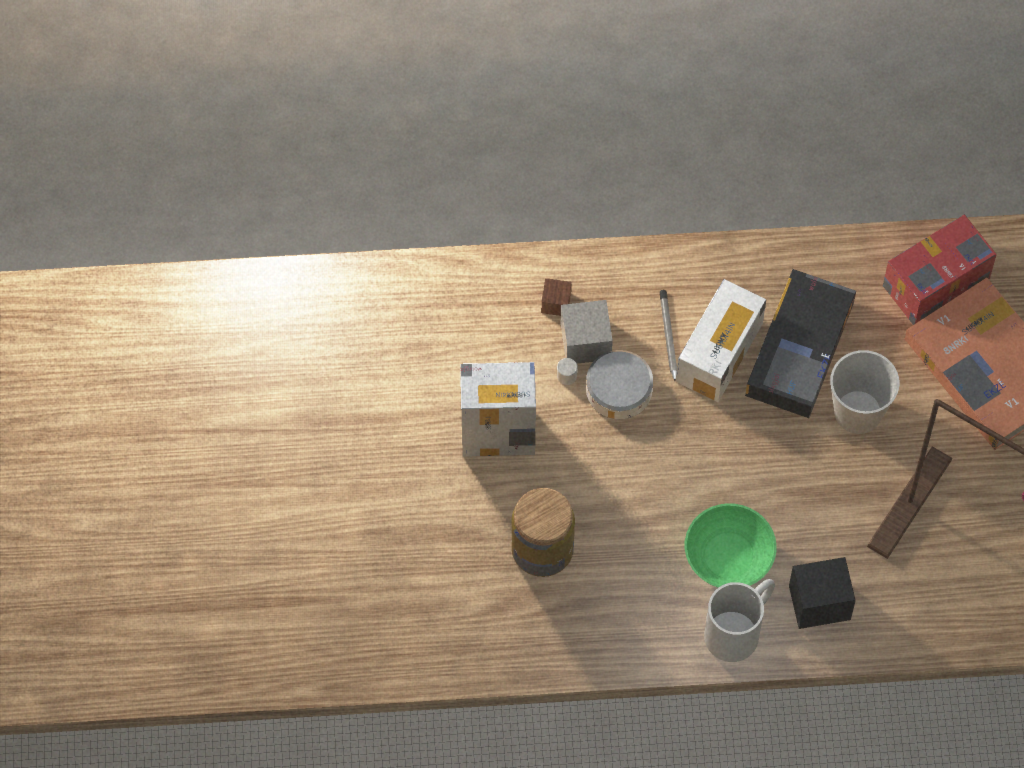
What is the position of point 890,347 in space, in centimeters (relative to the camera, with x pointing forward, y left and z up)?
(466.9, -48.7, 4.7)

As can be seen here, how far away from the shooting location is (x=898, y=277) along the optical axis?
15.206ft

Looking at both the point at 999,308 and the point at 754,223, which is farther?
the point at 754,223

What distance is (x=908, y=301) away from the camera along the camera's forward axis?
465.0cm

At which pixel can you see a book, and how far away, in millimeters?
(977,357), 4630 millimeters

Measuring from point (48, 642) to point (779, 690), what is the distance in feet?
3.92

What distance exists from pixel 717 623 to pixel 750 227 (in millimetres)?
955

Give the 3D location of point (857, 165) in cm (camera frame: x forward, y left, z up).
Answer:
(514.2, -48.9, 31.0)

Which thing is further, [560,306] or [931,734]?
[931,734]

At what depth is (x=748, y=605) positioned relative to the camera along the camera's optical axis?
14.690ft

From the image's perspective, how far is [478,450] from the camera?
180.66 inches

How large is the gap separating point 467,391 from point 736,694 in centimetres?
93.0

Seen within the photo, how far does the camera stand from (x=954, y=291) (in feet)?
15.30

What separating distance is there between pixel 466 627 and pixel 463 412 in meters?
0.27

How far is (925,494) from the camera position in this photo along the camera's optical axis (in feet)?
15.00

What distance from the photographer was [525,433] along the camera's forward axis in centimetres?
454.3

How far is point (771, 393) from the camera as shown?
4603mm

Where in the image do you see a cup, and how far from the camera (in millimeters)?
[863,390], 4636 millimeters

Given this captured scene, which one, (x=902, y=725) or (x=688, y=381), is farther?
(x=902, y=725)
